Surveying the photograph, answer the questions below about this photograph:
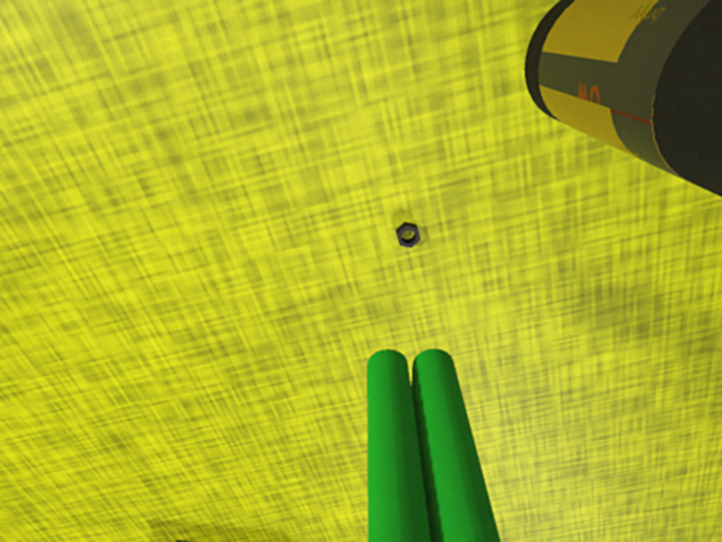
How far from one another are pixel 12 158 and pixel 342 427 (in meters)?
0.200

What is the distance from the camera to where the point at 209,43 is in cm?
16.9

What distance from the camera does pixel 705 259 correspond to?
21.8 cm

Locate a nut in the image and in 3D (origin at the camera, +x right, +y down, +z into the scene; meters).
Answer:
(410, 241), at (0.022, -0.013, 0.206)

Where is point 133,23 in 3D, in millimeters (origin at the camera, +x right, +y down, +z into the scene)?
(-81, -88, 166)

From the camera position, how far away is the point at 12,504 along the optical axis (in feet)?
0.934

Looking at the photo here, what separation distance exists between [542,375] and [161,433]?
211mm

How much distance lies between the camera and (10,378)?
9.41 inches

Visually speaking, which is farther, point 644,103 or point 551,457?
point 551,457

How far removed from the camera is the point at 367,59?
0.569ft

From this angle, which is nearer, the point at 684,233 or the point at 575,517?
the point at 684,233

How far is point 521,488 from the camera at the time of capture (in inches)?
11.49

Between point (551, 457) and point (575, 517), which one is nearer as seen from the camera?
point (551, 457)

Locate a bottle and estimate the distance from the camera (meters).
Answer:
(636, 79), 0.108 meters

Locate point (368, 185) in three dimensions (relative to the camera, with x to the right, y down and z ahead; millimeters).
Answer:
(3, -36, 196)

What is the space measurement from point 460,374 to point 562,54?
15.9 cm

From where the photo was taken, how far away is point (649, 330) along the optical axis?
0.237 meters

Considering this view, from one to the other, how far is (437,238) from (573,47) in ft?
0.303

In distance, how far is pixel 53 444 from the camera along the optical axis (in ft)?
0.859
